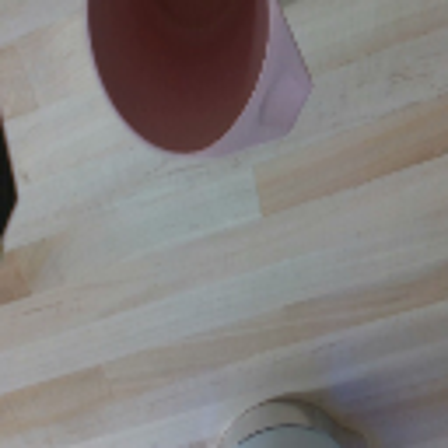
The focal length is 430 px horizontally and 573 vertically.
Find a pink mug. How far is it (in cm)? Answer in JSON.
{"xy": [190, 71], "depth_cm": 24.6}
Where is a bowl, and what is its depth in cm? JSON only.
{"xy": [278, 425], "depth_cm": 37.8}
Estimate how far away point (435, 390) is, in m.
0.392
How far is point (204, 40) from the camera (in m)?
0.267
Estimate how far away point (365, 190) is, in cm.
31.6
